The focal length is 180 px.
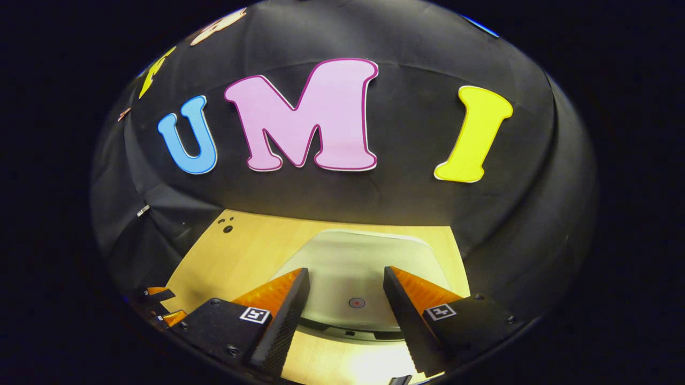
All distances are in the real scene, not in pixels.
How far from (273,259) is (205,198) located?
501mm

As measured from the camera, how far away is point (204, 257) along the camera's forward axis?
0.51m

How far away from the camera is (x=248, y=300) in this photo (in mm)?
79

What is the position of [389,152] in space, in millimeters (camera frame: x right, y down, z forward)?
(104, -117, 362)

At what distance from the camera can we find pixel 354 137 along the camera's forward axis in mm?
343

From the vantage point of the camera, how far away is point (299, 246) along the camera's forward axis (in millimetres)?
590

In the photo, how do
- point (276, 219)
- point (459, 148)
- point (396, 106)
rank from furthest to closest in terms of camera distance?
point (276, 219) > point (459, 148) > point (396, 106)

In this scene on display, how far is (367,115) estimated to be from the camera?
30.3 cm

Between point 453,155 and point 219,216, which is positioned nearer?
point 453,155

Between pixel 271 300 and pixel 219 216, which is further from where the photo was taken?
pixel 219 216

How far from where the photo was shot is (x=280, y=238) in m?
0.62

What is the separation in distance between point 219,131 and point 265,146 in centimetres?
16.1

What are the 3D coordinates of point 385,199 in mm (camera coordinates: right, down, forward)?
(123, 1, 497)

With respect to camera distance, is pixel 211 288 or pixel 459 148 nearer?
pixel 459 148

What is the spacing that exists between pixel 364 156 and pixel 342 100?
150 millimetres

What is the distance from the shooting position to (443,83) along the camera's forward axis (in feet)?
0.71

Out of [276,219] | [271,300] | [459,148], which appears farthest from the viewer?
[276,219]

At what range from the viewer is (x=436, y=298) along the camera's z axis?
8.1 centimetres

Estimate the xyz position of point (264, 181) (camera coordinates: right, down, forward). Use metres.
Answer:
(-0.242, -0.061, 0.495)

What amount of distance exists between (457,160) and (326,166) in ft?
1.05

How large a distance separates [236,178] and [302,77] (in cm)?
41.3

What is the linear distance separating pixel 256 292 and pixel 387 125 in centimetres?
36.0

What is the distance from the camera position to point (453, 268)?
44.7 centimetres
